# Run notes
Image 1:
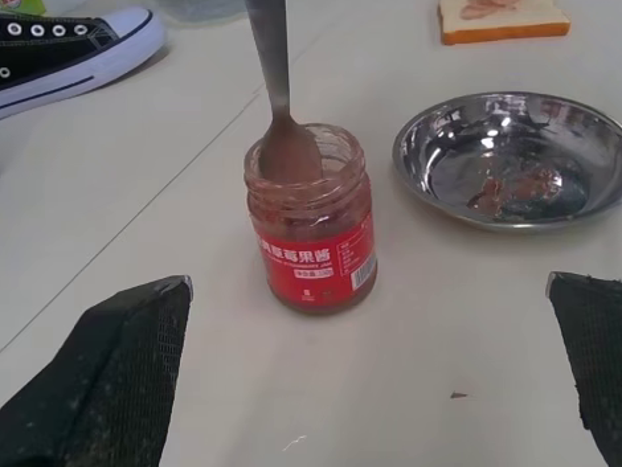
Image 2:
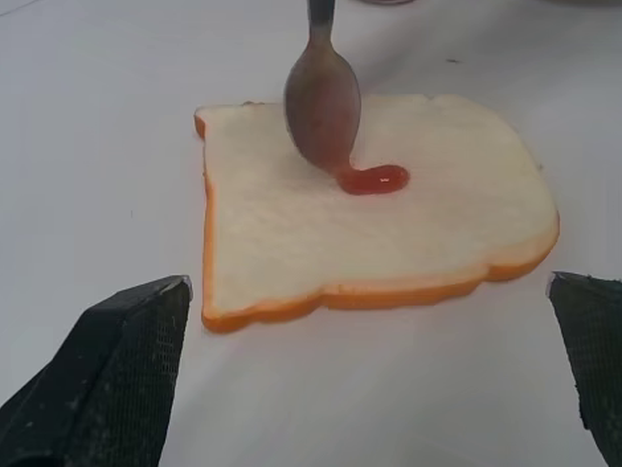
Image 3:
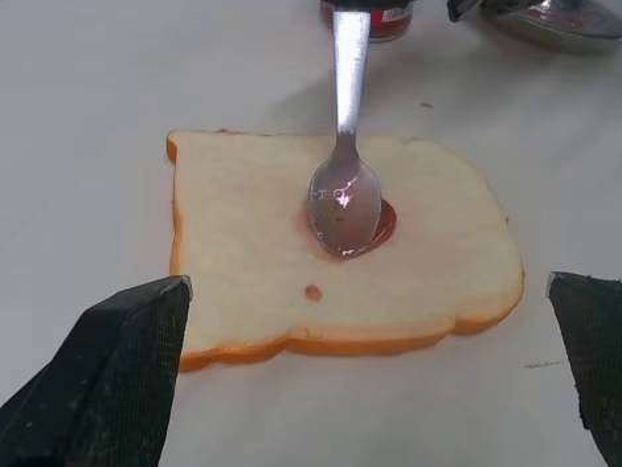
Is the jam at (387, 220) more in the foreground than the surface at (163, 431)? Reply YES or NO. NO
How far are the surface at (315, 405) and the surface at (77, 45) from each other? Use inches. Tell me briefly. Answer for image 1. Looks like 17.2 inches.
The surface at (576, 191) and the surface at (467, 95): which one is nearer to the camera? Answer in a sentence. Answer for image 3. The surface at (576, 191) is nearer the lens.
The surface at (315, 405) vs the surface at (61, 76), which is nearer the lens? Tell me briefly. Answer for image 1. The surface at (315, 405), I think.
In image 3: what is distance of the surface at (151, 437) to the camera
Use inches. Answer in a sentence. The camera is 3.1 inches from the surface at (151, 437).
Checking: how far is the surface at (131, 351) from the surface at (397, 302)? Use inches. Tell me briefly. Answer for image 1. 7.7 inches
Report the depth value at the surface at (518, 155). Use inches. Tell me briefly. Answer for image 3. About 10.4 inches from the camera.
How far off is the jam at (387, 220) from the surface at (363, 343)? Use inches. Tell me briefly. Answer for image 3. approx 2.2 inches
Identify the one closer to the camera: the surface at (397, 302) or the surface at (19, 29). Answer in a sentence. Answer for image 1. The surface at (397, 302) is closest.
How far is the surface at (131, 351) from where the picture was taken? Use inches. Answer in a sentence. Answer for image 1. Its depth is about 2.9 inches.
